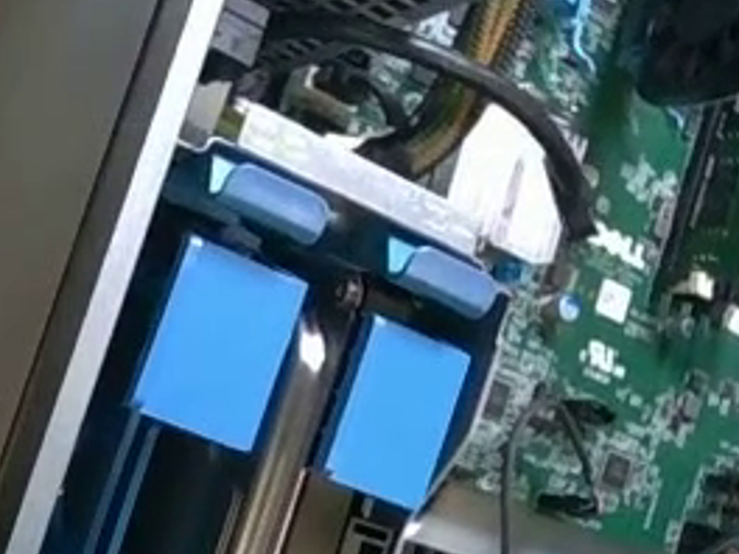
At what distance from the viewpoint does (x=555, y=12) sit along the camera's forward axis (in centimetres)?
36.2

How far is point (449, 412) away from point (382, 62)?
0.17 meters

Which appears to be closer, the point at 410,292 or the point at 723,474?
the point at 410,292

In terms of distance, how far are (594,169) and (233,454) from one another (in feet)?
0.78

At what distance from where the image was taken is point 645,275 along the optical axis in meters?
0.39

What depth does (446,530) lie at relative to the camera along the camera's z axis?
0.37m

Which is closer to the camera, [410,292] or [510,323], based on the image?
[410,292]

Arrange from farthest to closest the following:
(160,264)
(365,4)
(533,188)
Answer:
(533,188) → (365,4) → (160,264)

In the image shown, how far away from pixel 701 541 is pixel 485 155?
0.17 m

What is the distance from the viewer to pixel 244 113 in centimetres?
16.1

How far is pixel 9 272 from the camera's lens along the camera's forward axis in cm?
16.0

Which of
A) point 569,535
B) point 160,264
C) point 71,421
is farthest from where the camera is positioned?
point 569,535

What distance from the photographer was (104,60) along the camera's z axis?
156 millimetres

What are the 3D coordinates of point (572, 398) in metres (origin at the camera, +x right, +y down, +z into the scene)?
(0.067, 0.041, 0.374)

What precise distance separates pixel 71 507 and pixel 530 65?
24.0cm

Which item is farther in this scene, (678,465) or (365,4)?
(678,465)

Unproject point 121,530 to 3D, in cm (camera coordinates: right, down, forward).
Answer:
(-4.0, 4.1, 17.5)

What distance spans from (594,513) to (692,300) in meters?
0.09

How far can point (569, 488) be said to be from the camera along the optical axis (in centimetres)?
37.5

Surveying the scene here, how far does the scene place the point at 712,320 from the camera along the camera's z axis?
39.3cm

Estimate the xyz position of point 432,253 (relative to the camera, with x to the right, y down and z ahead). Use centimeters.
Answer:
(0.9, -0.3, 16.9)

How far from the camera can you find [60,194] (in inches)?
5.89
